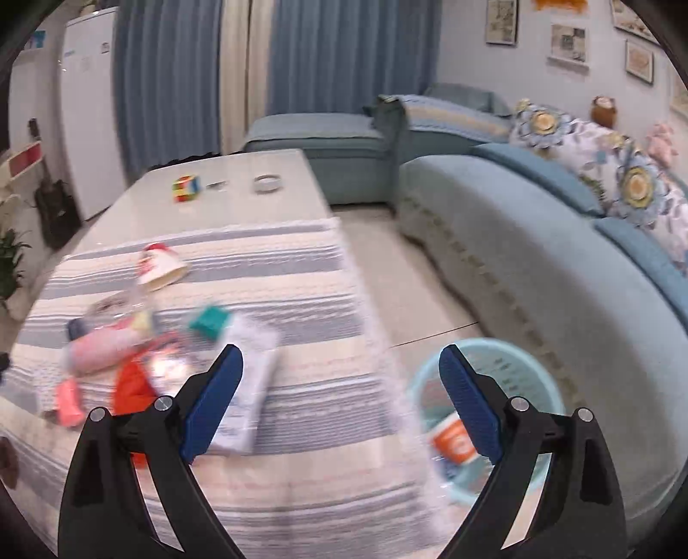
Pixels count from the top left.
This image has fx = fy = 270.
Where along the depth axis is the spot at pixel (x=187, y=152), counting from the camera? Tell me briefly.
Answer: Roughly 170.3 cm from the viewpoint.
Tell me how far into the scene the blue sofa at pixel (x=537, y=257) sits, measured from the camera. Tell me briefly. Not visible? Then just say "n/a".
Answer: I'd say 53.6 cm.
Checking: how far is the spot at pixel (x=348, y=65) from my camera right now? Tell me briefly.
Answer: 162.8 cm or so.
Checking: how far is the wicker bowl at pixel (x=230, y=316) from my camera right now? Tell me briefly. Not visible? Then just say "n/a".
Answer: n/a
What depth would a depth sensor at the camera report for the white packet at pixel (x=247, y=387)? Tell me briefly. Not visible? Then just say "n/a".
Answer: Somewhere near 21.3 cm.
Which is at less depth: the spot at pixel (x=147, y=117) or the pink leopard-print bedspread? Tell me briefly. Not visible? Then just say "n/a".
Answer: n/a
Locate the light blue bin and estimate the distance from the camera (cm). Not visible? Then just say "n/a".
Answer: (x=520, y=379), 35.9 cm
